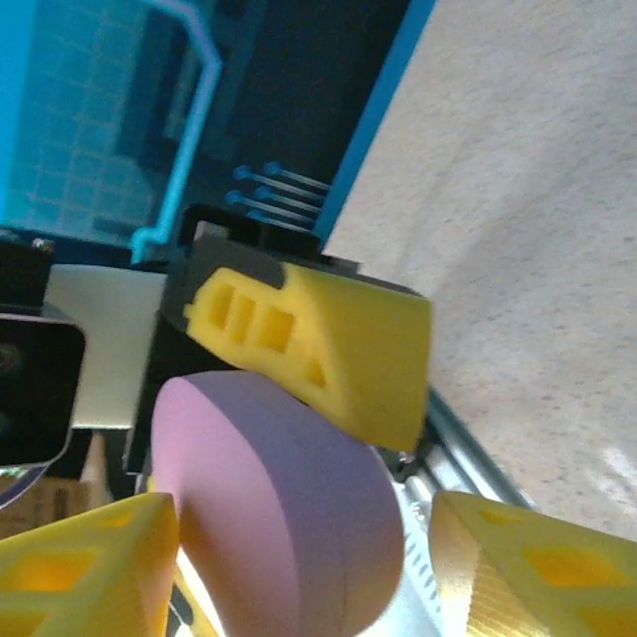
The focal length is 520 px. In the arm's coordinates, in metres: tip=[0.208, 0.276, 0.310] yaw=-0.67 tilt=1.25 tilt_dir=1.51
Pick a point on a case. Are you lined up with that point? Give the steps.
Case: pixel (280, 504)
Going straight down, the gripper lands at: (302, 516)
Gap right in the picture: about 0.015 m (measured parallel to the ground, though from here the point appears left of the landing spot)
Gap up in the picture: about 0.000 m
Picture right, in the arm's axes = (cos(yaw), sin(yaw)) = (cos(-0.67), sin(-0.67)) = (0.784, -0.621)
Picture up, in the arm's axes = (-sin(yaw), cos(yaw)) = (0.621, 0.784)
Move = gap right * picture right + gap up * picture up = 0.015 * (0.784, -0.621) + 0.000 * (0.621, 0.784) = (0.012, -0.009) m
Target = tip + move = (0.208, 0.276) + (0.012, -0.009) = (0.220, 0.267) m
Length of the move = sqrt(0.012^2 + (-0.009)^2) = 0.015 m
Lined up (within 0.02 m)? 0.015 < 0.02, so yes
